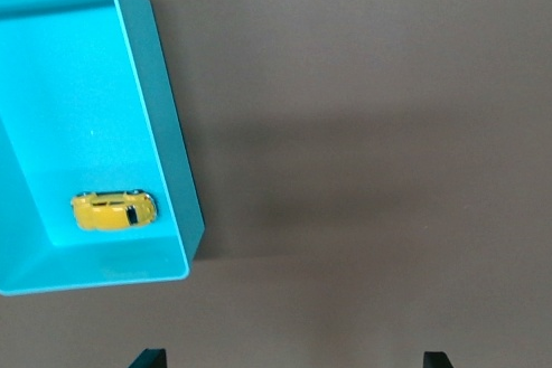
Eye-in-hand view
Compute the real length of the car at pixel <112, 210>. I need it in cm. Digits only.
10.2
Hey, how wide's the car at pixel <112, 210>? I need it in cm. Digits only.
4.7
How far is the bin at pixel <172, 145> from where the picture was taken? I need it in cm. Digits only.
49.5
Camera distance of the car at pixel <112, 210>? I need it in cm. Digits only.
54.2
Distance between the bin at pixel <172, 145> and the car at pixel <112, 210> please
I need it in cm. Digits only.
12.9
